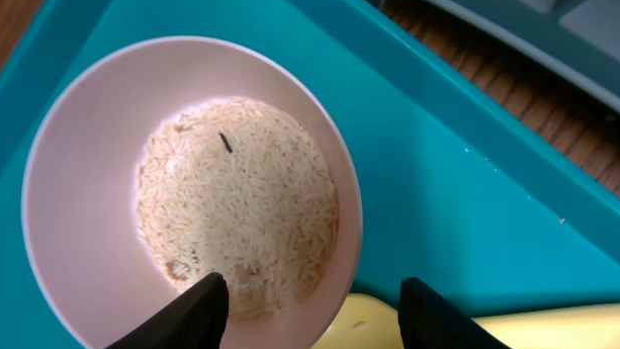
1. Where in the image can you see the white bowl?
column 82, row 194
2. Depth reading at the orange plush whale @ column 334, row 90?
There isn't an orange plush whale in this view.
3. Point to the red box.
I can't find the red box in this picture.
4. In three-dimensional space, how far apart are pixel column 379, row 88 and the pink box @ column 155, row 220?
There isn't a pink box in this view.
